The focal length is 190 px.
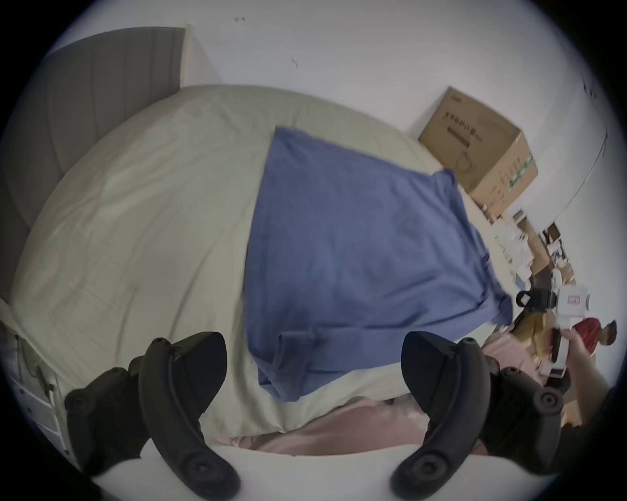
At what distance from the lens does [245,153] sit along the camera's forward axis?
0.280m

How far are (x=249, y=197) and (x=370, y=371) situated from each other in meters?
0.250

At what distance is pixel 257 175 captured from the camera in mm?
255

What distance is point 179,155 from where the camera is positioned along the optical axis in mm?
235

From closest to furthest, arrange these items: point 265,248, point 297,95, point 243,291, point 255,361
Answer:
1. point 255,361
2. point 243,291
3. point 265,248
4. point 297,95

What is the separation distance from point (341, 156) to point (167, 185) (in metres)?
0.341

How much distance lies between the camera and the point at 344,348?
0.161 m

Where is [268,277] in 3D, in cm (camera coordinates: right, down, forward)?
(-4.5, 2.6, 17.9)

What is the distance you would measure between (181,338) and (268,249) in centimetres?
12.6

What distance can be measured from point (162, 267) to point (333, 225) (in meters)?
0.212

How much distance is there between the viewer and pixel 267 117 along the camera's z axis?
1.308 ft

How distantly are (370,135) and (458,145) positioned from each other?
0.663 metres

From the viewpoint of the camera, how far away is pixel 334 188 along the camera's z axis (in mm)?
295

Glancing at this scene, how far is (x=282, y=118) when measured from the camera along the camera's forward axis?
422 mm

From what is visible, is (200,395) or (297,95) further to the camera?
(297,95)

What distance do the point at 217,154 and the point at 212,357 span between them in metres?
0.308

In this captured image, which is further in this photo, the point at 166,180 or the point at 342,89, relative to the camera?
the point at 342,89

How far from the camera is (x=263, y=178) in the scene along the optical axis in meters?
0.256

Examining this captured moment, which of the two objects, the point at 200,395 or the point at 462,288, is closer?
the point at 200,395

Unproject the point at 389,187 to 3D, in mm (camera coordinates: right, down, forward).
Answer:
(164, -140, 368)

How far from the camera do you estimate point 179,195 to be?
19.6 centimetres

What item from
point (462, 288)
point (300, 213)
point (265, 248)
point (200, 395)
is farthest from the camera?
point (462, 288)

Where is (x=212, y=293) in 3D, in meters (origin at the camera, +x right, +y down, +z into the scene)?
(-0.094, 0.039, 0.153)
